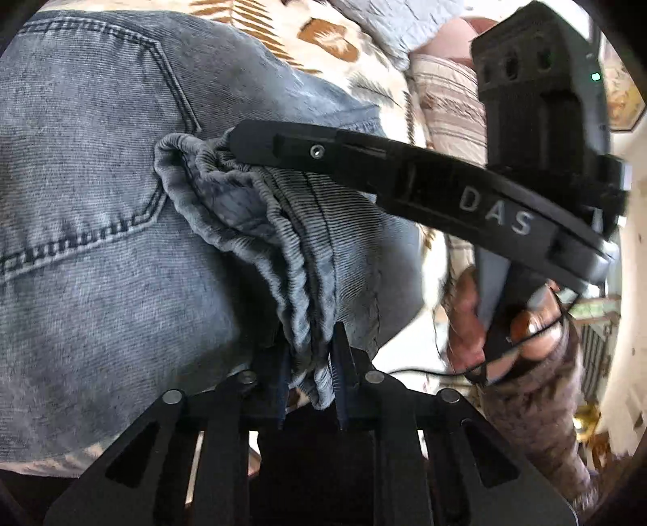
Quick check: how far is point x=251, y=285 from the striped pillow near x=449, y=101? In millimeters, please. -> 675 millimeters.
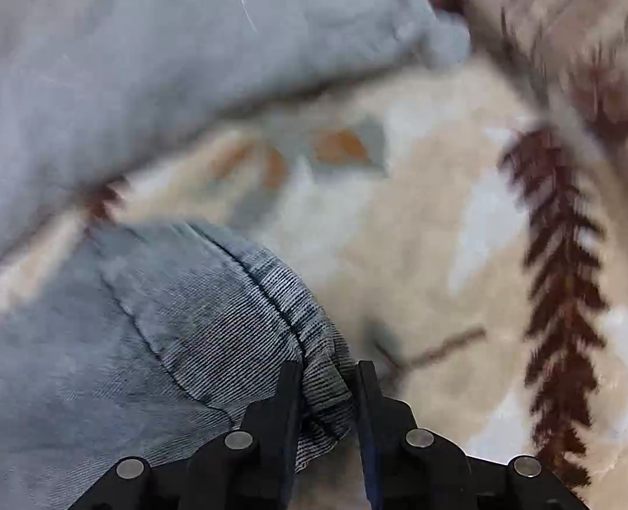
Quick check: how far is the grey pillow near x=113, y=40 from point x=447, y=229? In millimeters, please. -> 247 millimeters.
